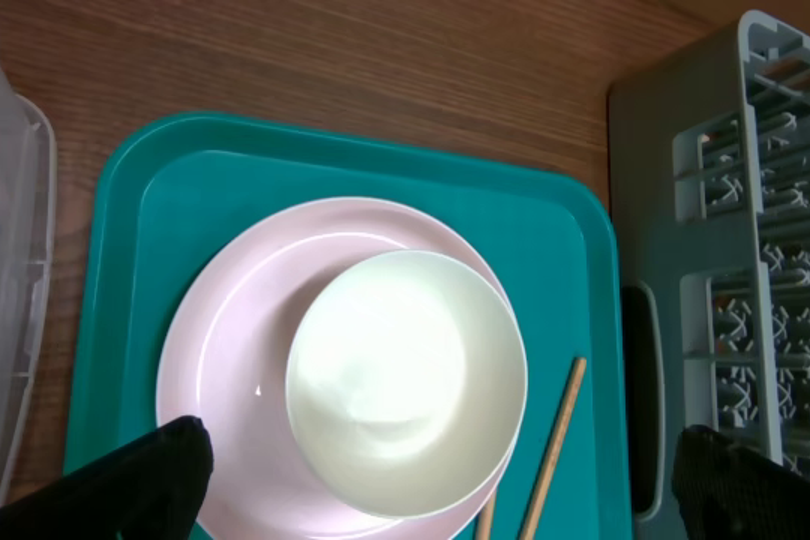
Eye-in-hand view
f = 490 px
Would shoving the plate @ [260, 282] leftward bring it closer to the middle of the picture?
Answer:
no
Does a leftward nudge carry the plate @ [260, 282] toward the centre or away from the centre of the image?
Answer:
away from the centre
